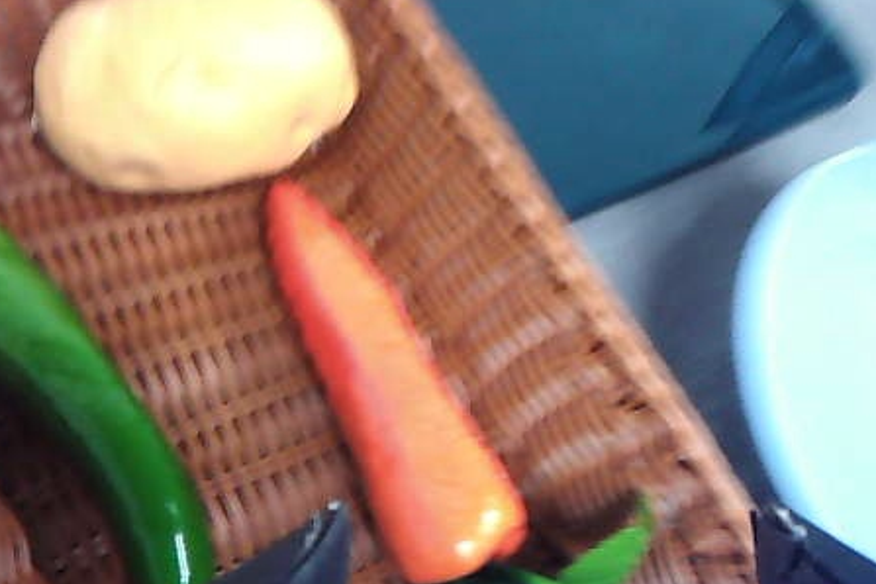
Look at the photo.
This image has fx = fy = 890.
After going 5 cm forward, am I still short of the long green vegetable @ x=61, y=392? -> Yes.
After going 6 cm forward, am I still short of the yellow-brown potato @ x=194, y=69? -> Yes.
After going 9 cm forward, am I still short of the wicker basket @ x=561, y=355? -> Yes.
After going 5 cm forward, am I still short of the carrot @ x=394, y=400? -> Yes.
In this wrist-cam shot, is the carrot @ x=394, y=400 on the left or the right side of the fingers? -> It's left for the carrot @ x=394, y=400.
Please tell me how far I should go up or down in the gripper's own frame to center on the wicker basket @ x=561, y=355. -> Shift 2.4 cm down.
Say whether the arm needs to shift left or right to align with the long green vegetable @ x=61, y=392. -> left
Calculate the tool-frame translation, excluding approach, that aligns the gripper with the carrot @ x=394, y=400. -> Move 4.5 cm left and 2.8 cm down.
